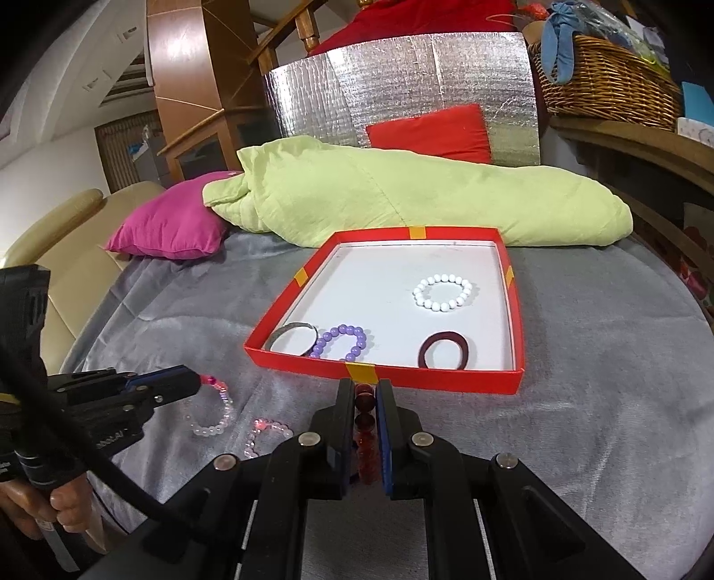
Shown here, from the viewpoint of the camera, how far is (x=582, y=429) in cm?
14.5

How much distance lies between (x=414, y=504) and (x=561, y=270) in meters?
0.34

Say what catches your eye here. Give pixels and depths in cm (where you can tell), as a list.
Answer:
- purple bead bracelet [341, 341]
- white bead bracelet [442, 292]
- dark red hair band [444, 356]
- red tray [446, 382]: 19.9 cm
- silver bangle [293, 340]
- clear pink bead bracelet [213, 413]

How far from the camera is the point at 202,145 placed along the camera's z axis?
790 millimetres

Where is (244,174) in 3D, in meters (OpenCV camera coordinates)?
(-0.275, -0.329, 0.539)

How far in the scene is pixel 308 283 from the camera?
38.0cm

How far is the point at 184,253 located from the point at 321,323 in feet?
1.59

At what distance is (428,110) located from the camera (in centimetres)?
73.9

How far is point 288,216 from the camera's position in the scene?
1.523 feet

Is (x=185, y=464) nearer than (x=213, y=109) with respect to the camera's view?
Yes

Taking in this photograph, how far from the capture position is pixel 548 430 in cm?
15.6

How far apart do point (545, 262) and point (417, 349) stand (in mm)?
250

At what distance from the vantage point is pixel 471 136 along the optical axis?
0.69 m

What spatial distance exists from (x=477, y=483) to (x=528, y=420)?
5.59 inches

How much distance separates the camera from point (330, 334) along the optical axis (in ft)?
0.94

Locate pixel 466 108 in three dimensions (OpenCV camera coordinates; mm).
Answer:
(348, -688, 672)

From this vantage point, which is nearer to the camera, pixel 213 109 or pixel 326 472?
pixel 326 472
